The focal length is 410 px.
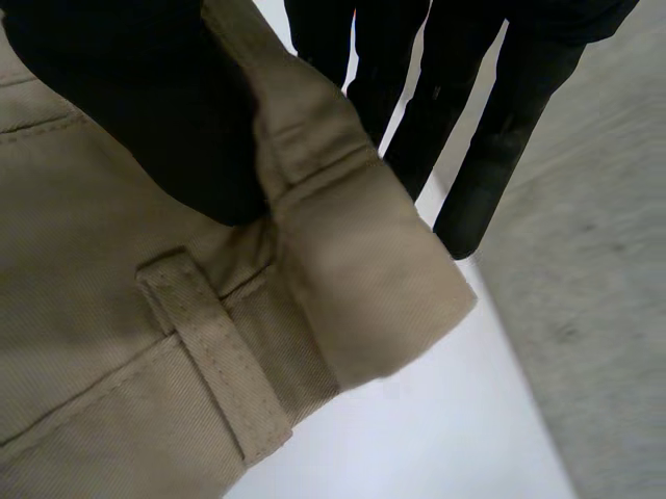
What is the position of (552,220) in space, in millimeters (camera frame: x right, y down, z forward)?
(272, -31, 497)

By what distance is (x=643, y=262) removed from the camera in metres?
0.44

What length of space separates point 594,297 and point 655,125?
195 millimetres

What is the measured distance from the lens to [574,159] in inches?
18.66

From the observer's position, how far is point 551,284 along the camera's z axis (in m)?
0.50

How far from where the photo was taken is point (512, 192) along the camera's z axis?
53.4 cm

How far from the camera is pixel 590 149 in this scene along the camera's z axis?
46.2 centimetres

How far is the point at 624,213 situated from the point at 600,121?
4.18 inches

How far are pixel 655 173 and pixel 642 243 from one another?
0.07 metres

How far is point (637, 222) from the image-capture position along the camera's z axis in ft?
1.43

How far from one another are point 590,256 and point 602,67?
0.21 m

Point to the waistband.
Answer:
(343,238)

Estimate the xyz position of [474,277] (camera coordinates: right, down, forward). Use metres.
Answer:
(0.202, 0.043, 0.573)

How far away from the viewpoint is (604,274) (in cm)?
46.3

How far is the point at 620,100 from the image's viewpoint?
438 mm
